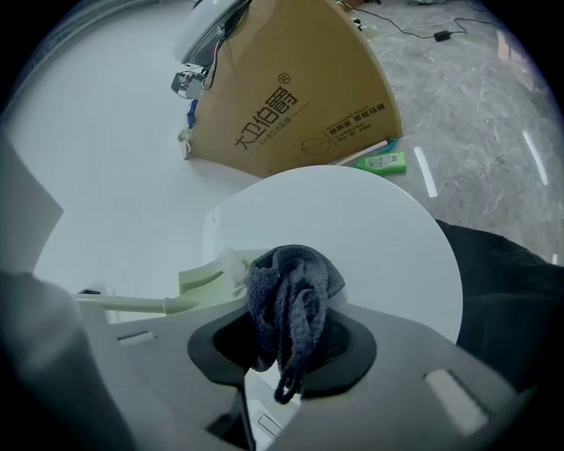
Input: What's the depth to pixel (376, 210) in millimetres?
Output: 94 mm
Input: If I'm looking through this camera, how far away is the cloth at pixel (290, 290) in millimetres?
Output: 81 mm
Input: Need to know the nearer one: pixel (252, 218) or pixel (192, 218).
Output: Pixel (252, 218)
Input: Tell me which of pixel (270, 105) and pixel (165, 173) is more distant from the lens.
Output: Pixel (165, 173)
